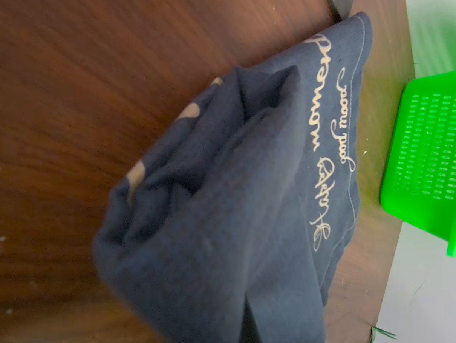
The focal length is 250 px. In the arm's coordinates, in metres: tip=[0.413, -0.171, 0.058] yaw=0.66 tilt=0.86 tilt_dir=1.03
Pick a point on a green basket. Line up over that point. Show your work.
Green basket: at (443, 115)
Spot straight below the gripper: (165, 246)
Gap right in the image ~ 0.397 m
Gap up in the image ~ 0.031 m
Image right, in the arm's axes = (cos(yaw), sin(yaw)) = (cos(0.66), sin(0.66)) = (0.790, 0.613)
Image up, in the arm's axes = (-sin(yaw), cos(yaw)) = (-0.613, 0.790)
Move = gap right * image right + gap up * image up = 0.397 * (0.790, 0.613) + 0.031 * (-0.613, 0.790) = (0.295, 0.268) m
Target = tip + move = (0.413, -0.171) + (0.295, 0.268) = (0.708, 0.097) m
Length of the move = sqrt(0.295**2 + 0.268**2) = 0.399 m
Lined up before the move (within 0.02 m)? 0.399 >= 0.02, so no
